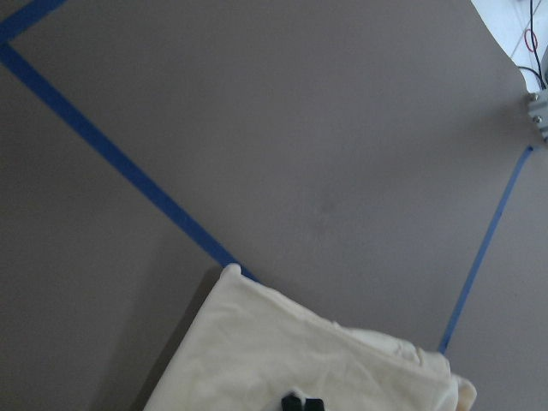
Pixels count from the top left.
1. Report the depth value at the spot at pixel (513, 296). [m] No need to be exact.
Somewhere near 0.43m.
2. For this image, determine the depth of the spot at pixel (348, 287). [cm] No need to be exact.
Approximately 31cm.
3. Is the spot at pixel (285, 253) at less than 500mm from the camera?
yes
